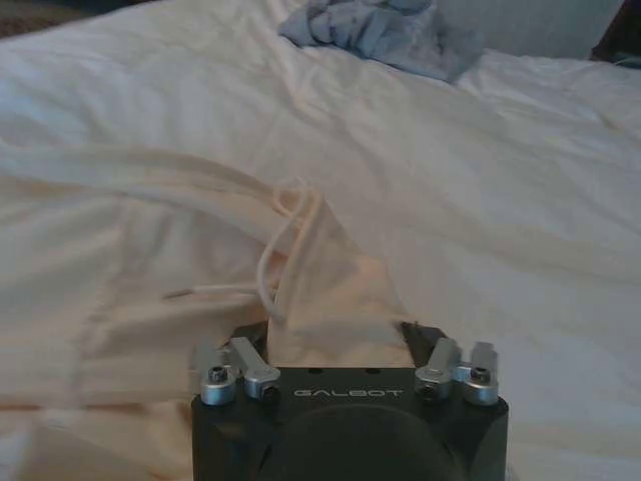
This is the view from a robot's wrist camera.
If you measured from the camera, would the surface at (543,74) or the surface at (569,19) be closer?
surface at (543,74)
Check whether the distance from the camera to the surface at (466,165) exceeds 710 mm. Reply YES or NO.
NO
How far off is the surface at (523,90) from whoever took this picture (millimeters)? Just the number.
910
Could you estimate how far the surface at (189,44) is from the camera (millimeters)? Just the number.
660
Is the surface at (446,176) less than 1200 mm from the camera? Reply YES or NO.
YES
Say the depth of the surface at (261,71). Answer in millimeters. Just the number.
624
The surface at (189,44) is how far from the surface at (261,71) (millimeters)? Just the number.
147
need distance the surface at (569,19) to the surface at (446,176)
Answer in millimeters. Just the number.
3224
